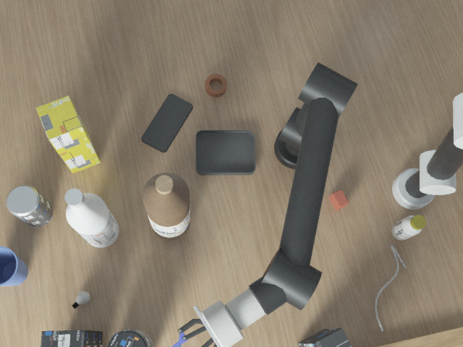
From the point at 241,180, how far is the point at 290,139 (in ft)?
0.544

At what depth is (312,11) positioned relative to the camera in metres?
1.407

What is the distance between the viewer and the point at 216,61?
4.405ft

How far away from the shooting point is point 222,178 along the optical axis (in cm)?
125.4

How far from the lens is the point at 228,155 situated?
4.161 feet

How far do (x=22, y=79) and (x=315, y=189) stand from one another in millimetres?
772

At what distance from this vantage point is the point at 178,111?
1287 mm

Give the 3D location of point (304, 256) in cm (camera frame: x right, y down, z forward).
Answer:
(12.9, 14.7, 95.4)

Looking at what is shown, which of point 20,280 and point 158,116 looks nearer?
point 20,280

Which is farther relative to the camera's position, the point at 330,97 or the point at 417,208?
the point at 417,208

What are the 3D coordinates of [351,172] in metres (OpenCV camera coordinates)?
(0.286, -0.003, 1.281)

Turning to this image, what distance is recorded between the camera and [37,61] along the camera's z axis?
4.292 ft

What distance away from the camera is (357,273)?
1.211 meters

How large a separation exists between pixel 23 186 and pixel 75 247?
184 mm

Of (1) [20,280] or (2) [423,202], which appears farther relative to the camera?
(2) [423,202]

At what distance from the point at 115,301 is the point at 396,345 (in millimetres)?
618

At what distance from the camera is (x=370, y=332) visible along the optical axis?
3.852ft
